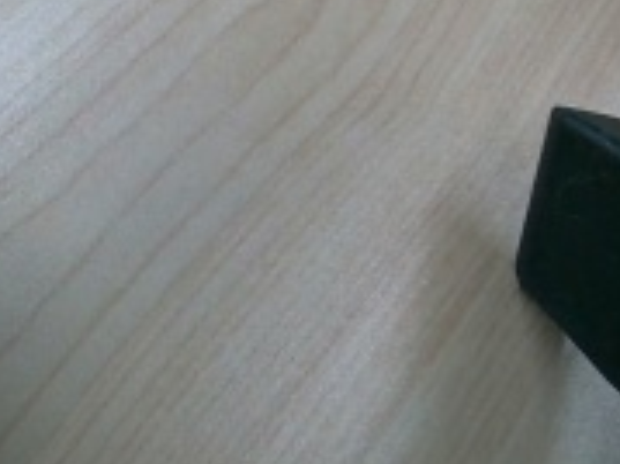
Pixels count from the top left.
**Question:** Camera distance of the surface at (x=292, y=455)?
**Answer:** About 9.3 centimetres

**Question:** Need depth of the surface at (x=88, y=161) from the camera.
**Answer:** About 9.8 centimetres

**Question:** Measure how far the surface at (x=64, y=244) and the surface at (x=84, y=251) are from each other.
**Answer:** About 0.3 centimetres

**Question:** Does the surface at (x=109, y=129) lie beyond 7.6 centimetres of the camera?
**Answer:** Yep

